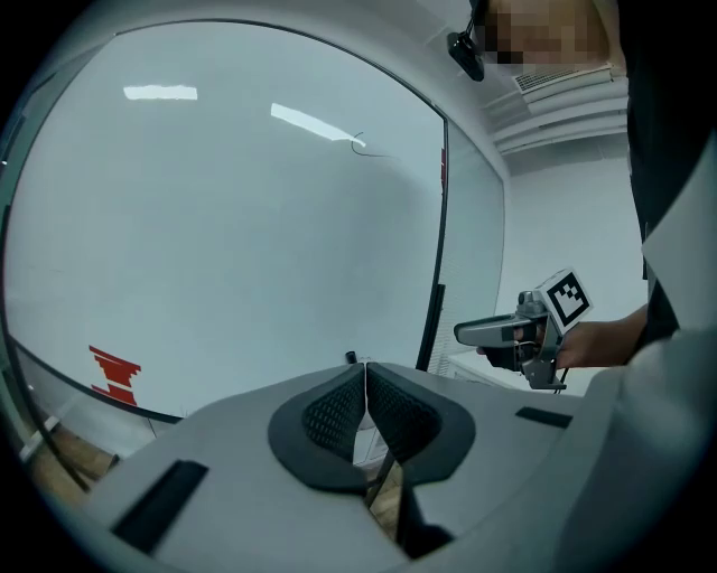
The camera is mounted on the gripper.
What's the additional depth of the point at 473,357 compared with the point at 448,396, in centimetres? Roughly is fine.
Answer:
88 cm
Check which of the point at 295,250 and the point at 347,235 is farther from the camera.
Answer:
The point at 347,235
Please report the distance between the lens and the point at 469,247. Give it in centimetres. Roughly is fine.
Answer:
104 cm
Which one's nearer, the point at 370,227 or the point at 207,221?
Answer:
The point at 207,221
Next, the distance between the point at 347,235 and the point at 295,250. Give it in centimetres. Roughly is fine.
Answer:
9 cm
